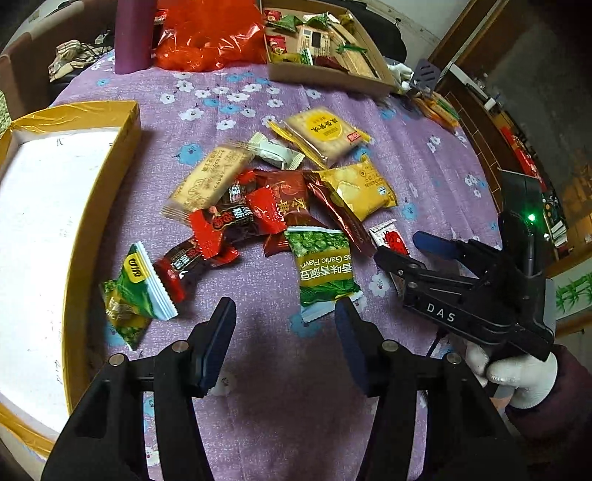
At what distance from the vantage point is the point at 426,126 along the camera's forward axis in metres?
0.35

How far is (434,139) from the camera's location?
0.34m

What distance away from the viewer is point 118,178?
15.0 centimetres

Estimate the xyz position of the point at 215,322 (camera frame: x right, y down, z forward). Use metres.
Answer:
(-0.030, 0.035, 0.092)

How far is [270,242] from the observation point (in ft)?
0.55

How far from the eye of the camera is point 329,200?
169mm

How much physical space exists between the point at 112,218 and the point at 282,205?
0.14 meters

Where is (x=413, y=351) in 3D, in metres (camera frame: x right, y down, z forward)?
(0.124, 0.104, 0.177)

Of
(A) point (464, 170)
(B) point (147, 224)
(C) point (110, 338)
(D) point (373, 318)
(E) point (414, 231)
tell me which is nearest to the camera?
(C) point (110, 338)

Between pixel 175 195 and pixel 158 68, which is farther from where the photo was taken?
pixel 158 68

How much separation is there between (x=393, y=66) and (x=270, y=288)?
49.6cm

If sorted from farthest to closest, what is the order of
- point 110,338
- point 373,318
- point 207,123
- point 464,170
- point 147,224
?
point 464,170 > point 207,123 > point 373,318 > point 147,224 > point 110,338

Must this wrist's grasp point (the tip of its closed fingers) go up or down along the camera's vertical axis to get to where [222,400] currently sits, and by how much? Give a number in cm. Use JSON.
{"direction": "down", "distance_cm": 7.3}

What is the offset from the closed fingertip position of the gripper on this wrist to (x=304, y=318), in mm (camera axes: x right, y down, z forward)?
(15, 21, 31)

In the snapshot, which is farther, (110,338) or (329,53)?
(329,53)

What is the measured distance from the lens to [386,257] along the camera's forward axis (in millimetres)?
180

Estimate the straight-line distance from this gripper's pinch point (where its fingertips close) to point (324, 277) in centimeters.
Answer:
4.1

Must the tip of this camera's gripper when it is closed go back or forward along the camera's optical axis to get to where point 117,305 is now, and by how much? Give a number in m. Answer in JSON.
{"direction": "back", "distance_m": 0.026}

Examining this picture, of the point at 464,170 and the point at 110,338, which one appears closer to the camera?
the point at 110,338

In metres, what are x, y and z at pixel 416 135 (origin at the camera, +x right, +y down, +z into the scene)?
(0.226, -0.185, 0.316)

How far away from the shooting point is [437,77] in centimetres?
28.8

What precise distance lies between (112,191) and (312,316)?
0.19 meters

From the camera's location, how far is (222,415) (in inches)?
4.72

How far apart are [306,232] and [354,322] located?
3.34 inches

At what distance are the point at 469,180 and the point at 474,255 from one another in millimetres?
285

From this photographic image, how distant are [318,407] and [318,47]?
1.490 ft

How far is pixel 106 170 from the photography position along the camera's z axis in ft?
0.42
